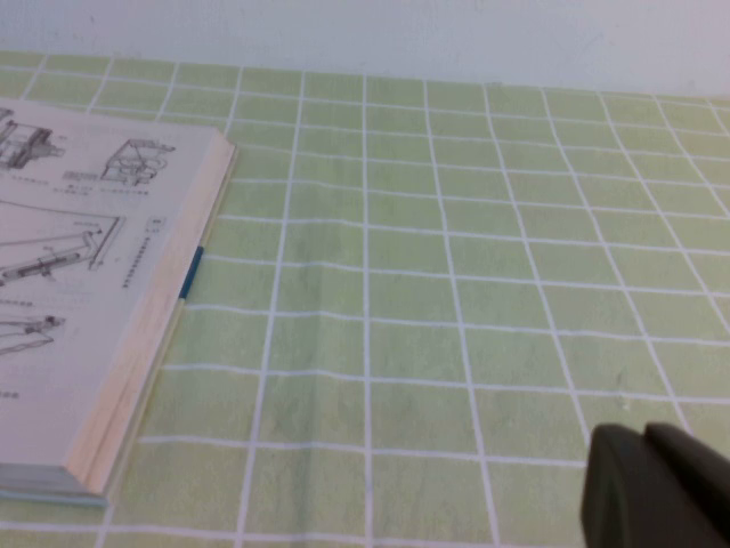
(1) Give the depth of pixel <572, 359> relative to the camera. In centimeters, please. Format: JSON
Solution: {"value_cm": 34.1}
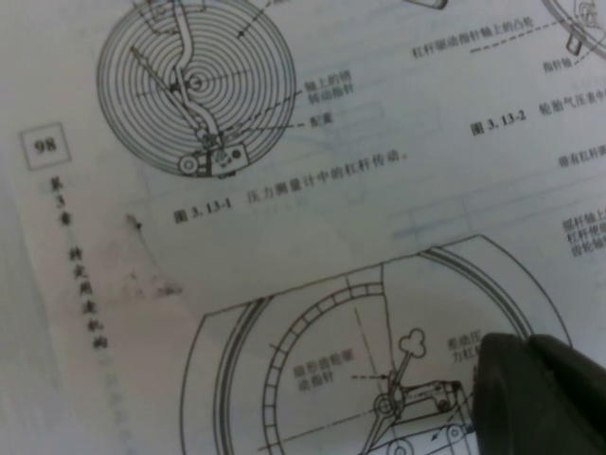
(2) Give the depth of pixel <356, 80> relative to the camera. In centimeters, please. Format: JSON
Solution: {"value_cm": 13.3}
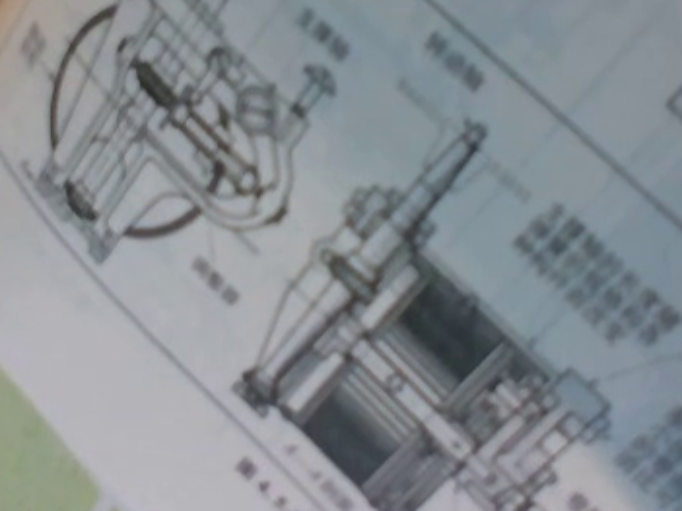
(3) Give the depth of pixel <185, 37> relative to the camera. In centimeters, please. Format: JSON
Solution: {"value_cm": 14.5}
